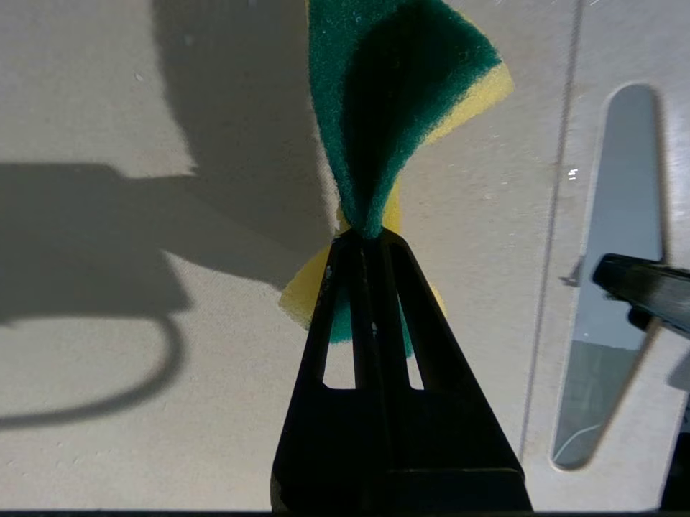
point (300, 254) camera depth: 184 millimetres
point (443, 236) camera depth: 186 millimetres
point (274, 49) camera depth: 163 millimetres
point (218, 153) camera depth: 172 millimetres
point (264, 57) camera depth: 164 millimetres
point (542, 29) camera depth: 165 millimetres
